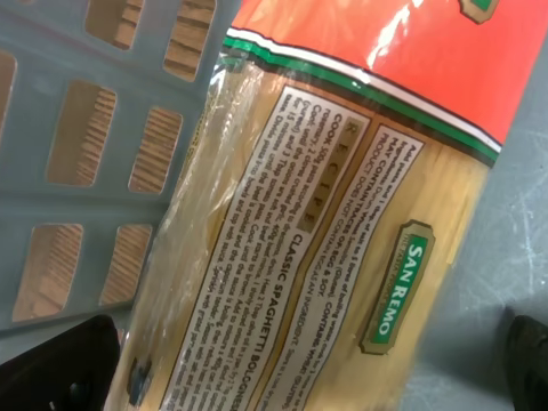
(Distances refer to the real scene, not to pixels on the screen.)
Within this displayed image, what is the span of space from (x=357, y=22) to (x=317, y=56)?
0.033 ft

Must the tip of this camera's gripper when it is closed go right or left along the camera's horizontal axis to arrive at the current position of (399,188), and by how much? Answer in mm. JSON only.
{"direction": "right", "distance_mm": 20}

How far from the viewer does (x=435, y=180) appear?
3.16 inches

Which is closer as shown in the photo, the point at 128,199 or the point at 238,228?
the point at 238,228

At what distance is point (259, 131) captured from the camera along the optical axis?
7.5 centimetres

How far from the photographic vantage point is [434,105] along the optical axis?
0.07 m

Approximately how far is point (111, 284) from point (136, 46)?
0.07m

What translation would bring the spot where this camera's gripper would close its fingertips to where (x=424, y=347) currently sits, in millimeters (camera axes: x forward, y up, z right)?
(8, -7, 36)

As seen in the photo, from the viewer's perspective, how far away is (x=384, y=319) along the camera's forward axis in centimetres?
8.7

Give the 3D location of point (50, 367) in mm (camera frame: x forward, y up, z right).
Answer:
(74, -31, -43)

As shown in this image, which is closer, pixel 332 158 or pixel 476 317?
pixel 332 158

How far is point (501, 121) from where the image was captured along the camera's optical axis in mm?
81

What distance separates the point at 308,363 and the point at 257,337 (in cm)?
1.4

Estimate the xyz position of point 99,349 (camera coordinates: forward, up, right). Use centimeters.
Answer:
(9.0, -3.4, -4.1)

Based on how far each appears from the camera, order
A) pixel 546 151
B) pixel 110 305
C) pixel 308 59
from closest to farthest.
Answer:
pixel 308 59
pixel 546 151
pixel 110 305

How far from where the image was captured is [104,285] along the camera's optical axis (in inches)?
4.37

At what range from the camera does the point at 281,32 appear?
0.07 metres

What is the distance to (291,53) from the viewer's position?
0.238ft

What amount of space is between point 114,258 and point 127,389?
1.49 inches

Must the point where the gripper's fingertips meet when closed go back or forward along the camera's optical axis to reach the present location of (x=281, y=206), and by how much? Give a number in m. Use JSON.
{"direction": "back", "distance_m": 0.019}

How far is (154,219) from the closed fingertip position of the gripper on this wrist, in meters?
0.06

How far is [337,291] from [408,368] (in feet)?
0.12

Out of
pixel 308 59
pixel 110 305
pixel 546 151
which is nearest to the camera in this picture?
pixel 308 59

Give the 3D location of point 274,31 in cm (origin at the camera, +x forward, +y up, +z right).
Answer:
(7.5, 3.5, 0.0)

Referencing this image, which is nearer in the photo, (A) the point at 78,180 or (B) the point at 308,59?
(B) the point at 308,59

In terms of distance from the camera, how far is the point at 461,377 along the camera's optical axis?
9.8 cm

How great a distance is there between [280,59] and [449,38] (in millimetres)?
33
